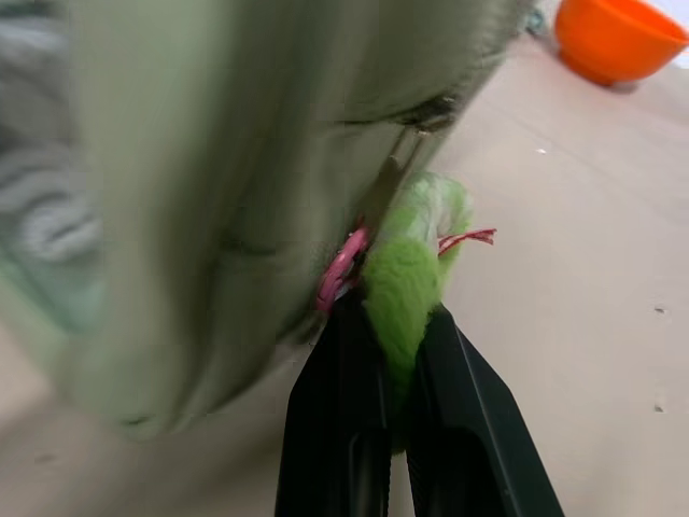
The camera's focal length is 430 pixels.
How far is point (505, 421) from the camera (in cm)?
6.2
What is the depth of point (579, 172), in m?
0.261
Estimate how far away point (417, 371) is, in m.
0.065
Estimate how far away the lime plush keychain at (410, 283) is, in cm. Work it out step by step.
Physical size ≈ 1.5 cm
Opposite edges: (365, 258), (440, 300)
Apparent size = √((440 - 365)² + (300 - 258)²) = 86 px
Depth = focal length · physical size / apparent size = 430 · 1.5 / 86 = 7.5 cm
